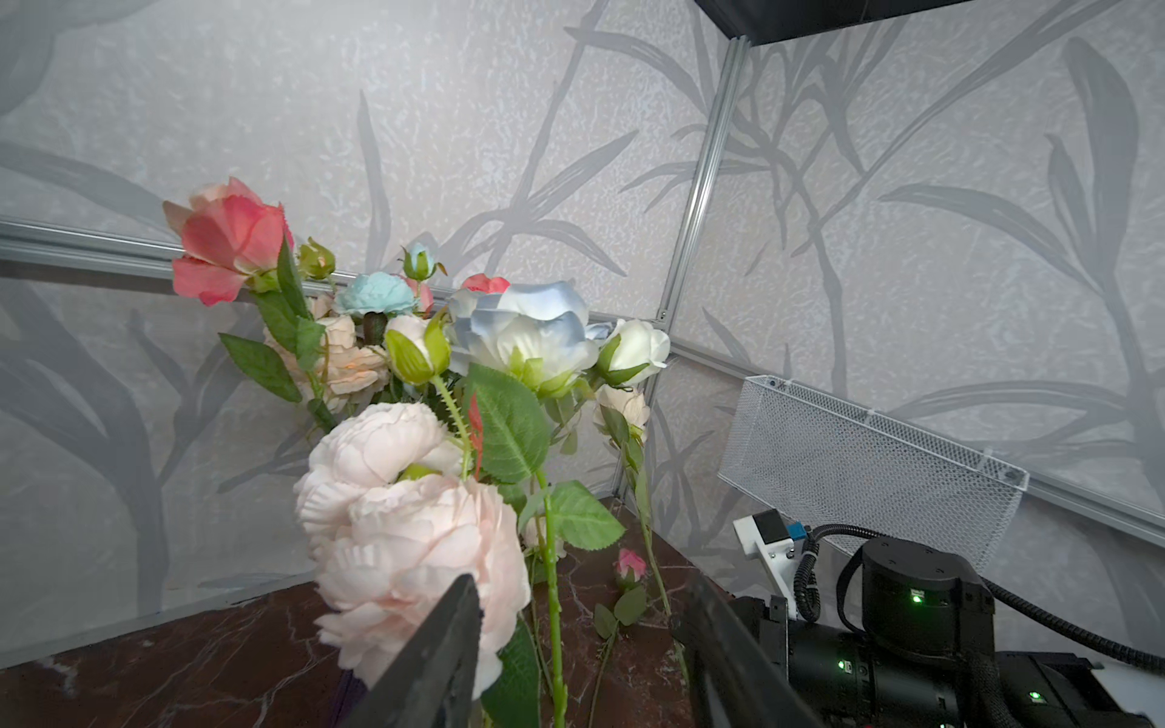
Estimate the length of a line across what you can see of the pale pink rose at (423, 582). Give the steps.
True span ≈ 7.1 cm
Opposite edges: (317, 569), (530, 596)
Span in pixels = √((530 − 317)² + (596 − 569)²) = 215 px
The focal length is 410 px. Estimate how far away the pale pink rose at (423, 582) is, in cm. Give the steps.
Depth = focal length × true span ÷ span in pixels = 410 × 7.1 ÷ 215 = 13.5 cm
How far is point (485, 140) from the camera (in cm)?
57.7
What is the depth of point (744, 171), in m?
0.83
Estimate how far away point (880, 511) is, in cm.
61.5
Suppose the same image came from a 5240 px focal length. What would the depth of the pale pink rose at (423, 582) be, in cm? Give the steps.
Depth = focal length × true span ÷ span in pixels = 5240 × 7.1 ÷ 215 = 173.0 cm
